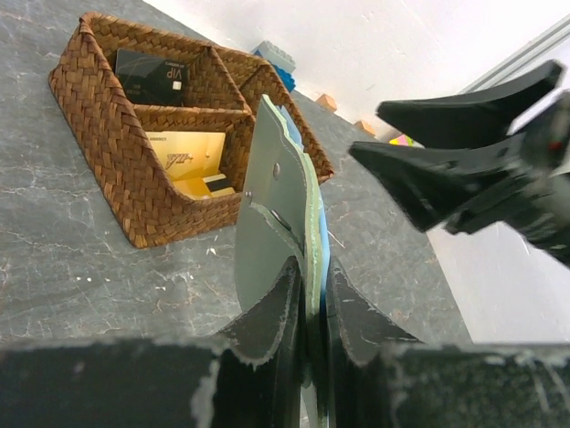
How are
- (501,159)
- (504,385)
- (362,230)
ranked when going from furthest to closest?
(362,230), (501,159), (504,385)

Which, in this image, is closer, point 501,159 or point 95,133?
point 501,159

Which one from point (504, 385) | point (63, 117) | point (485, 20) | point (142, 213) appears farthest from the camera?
point (485, 20)

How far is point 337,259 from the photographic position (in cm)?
55.9

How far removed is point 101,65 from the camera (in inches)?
12.86

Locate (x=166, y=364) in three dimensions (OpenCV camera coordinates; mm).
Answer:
(-10, 13, 35)

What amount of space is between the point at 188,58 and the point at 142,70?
6.0cm

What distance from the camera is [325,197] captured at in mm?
625

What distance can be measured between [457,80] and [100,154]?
779 millimetres

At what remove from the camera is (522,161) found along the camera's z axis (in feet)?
0.614

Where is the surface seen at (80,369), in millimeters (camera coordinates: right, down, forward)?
(-17, 13, 35)

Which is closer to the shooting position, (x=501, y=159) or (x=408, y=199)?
(x=501, y=159)

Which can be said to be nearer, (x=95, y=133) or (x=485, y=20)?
(x=95, y=133)

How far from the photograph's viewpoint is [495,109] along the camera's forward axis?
241 mm

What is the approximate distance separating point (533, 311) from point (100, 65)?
0.792 metres

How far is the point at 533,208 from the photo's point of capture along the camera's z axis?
0.712 ft

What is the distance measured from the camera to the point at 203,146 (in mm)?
424

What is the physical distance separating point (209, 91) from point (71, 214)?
0.702ft

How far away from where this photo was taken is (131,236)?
346 millimetres

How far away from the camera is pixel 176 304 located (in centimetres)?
35.1

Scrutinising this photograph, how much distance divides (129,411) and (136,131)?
0.312 metres

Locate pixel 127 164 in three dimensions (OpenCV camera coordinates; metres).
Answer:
(-0.127, -0.040, 0.331)

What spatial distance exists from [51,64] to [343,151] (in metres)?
0.499
